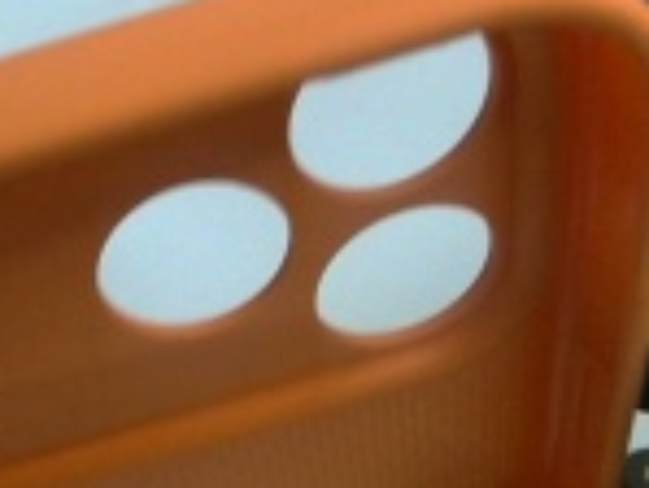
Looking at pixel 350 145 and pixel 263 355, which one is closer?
pixel 263 355

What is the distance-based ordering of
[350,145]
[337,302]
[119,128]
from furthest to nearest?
[350,145] > [337,302] > [119,128]

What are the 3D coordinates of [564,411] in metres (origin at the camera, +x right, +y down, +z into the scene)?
(0.023, 0.016, 0.104)

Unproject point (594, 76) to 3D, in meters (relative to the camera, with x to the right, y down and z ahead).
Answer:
(0.020, -0.013, 0.077)

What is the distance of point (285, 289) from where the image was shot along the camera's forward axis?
0.087 metres

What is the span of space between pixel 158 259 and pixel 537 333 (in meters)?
0.211

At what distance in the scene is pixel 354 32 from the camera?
2.52 inches

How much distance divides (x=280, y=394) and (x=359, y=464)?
1.4cm

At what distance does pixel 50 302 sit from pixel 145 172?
1.5 cm

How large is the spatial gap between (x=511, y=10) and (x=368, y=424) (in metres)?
0.047

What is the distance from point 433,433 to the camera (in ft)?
0.339

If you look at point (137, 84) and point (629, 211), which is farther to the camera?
point (629, 211)

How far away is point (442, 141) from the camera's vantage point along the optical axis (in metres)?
0.399

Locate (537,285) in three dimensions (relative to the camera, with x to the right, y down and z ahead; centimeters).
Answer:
(1.8, 0.3, 9.3)

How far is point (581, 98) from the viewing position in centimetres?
8.0

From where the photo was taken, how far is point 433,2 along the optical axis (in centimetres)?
6.5

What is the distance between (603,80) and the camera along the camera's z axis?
7.7 cm

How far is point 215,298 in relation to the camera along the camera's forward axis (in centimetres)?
29.3

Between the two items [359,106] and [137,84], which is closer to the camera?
[137,84]

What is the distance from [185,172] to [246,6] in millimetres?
14

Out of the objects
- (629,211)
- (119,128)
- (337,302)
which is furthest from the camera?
(337,302)

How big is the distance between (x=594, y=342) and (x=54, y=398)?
0.049 m

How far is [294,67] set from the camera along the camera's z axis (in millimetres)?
63
